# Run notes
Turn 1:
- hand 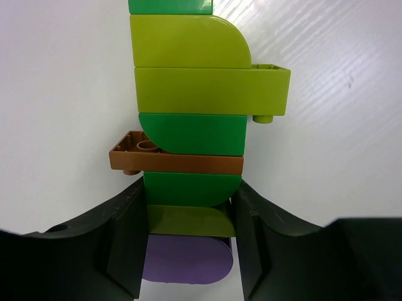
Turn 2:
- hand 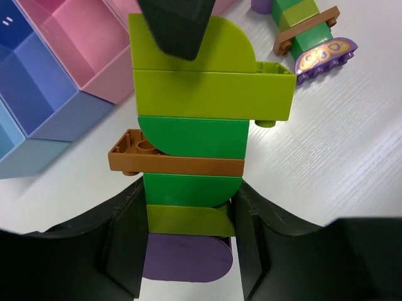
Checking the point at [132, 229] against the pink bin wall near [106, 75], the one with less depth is the point at [132, 229].
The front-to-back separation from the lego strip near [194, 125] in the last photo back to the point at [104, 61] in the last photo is 203 mm.
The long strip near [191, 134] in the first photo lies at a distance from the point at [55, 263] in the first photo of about 71 mm.
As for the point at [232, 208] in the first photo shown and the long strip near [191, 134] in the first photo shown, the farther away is the point at [232, 208] in the first photo shown.
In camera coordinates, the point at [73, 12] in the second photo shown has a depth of 321 mm.
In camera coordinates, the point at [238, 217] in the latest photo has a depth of 123 mm.
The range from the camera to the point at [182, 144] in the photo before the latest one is 113 mm.
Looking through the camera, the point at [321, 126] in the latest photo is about 266 mm away.
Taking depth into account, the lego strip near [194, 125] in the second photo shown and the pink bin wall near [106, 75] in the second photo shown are 176 mm apart.
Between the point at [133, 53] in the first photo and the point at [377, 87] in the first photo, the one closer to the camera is the point at [133, 53] in the first photo.
